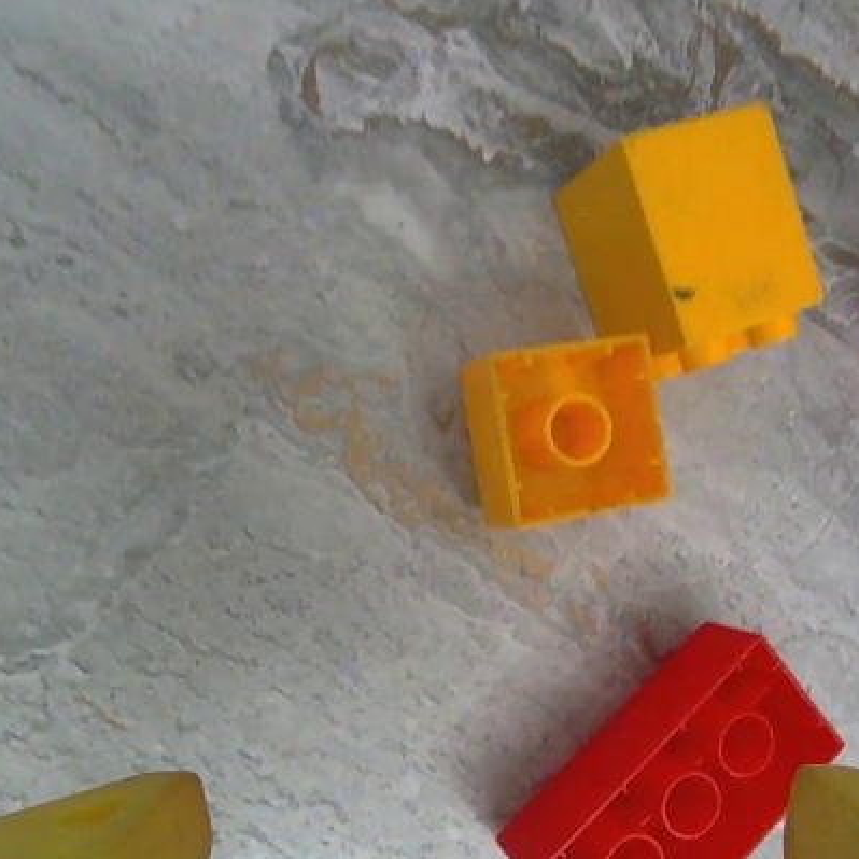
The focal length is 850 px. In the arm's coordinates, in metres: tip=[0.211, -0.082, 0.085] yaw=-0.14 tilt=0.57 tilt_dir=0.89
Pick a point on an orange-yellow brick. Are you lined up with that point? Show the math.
Orange-yellow brick: pixel (565, 423)
Spot straight below the gripper: (372, 692)
Gap right in the picture ≈ 0.033 m
Gap up in the picture ≈ 0.051 m
Picture right, in the arm's axes = (cos(yaw), sin(yaw)) = (cos(-0.14), sin(-0.14)) = (0.990, -0.140)
Picture up, in the arm's axes = (-sin(yaw), cos(yaw)) = (0.140, 0.990)
Move = gap right * picture right + gap up * picture up = 0.033 * (0.990, -0.140) + 0.051 * (0.140, 0.990) = (0.040, 0.046) m
Goal = tip + move = (0.211, -0.082) + (0.040, 0.046) = (0.251, -0.036) m
Length of the move = sqrt(0.040^2 + 0.046^2) = 0.061 m
Lined up (within 0.02 m)? 0.061 >= 0.02, so no
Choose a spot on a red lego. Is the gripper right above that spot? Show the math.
Red lego: pixel (674, 793)
Spot straight below the gripper: (372, 692)
Gap right in the picture ≈ 0.055 m
Gap up in the picture ≈ -0.019 m
Picture right, in the arm's axes = (cos(yaw), sin(yaw)) = (cos(-0.14), sin(-0.14)) = (0.990, -0.140)
Picture up, in the arm's axes = (-sin(yaw), cos(yaw)) = (0.140, 0.990)
Move = gap right * picture right + gap up * picture up = 0.055 * (0.990, -0.140) + (-0.019) * (0.140, 0.990) = (0.052, -0.027) m
Goal = tip + move = (0.211, -0.082) + (0.052, -0.027) = (0.263, -0.109) m
Length of the move = sqrt(0.052^2 + (-0.027)^2) = 0.059 m
Lined up (within 0.02 m)? 0.059 >= 0.02, so no
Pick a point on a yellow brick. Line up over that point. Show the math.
Yellow brick: pixel (689, 244)
Spot straight below the gripper: (372, 692)
Gap right in the picture ≈ 0.050 m
Gap up in the picture ≈ 0.082 m
Picture right, in the arm's axes = (cos(yaw), sin(yaw)) = (cos(-0.14), sin(-0.14)) = (0.990, -0.140)
Picture up, in the arm's axes = (-sin(yaw), cos(yaw)) = (0.140, 0.990)
Move = gap right * picture right + gap up * picture up = 0.050 * (0.990, -0.140) + 0.082 * (0.140, 0.990) = (0.061, 0.074) m
Goal = tip + move = (0.211, -0.082) + (0.061, 0.074) = (0.272, -0.008) m
Length of the move = sqrt(0.061^2 + 0.074^2) = 0.096 m
Lined up before the move (within 0.02 m)? 0.096 >= 0.02, so no
